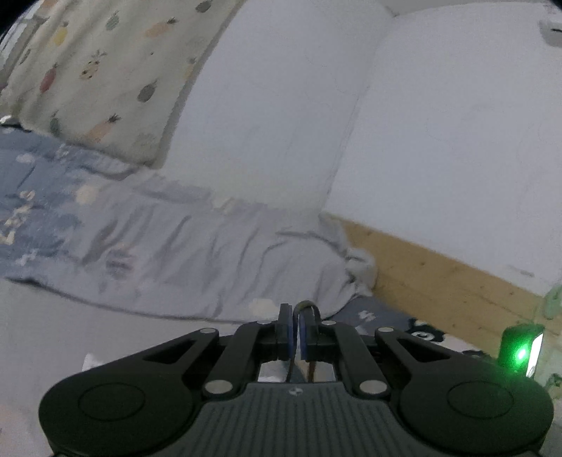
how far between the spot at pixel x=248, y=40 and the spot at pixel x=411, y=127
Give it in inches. around 41.0 inches
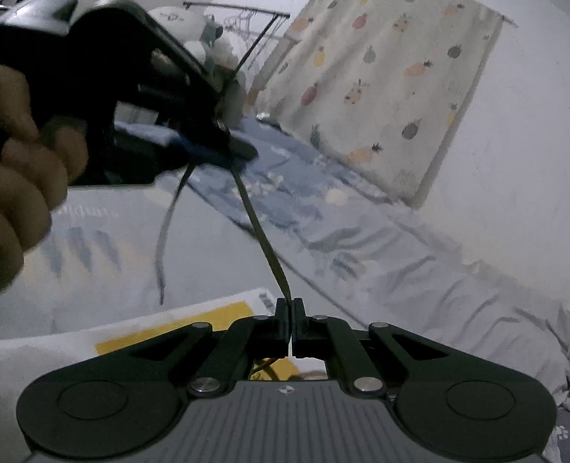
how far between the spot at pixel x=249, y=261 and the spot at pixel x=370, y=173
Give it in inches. around 36.8 inches
